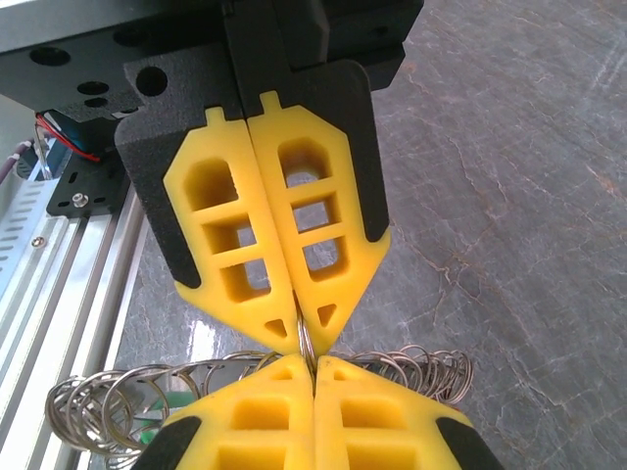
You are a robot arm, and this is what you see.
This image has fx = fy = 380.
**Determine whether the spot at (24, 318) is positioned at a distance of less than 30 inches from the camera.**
yes

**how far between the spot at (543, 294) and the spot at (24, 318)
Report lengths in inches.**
15.2 inches

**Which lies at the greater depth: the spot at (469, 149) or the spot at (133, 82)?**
the spot at (469, 149)

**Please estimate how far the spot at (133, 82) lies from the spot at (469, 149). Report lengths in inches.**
13.1 inches

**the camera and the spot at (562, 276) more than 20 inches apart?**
no

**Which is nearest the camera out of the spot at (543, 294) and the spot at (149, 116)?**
the spot at (149, 116)

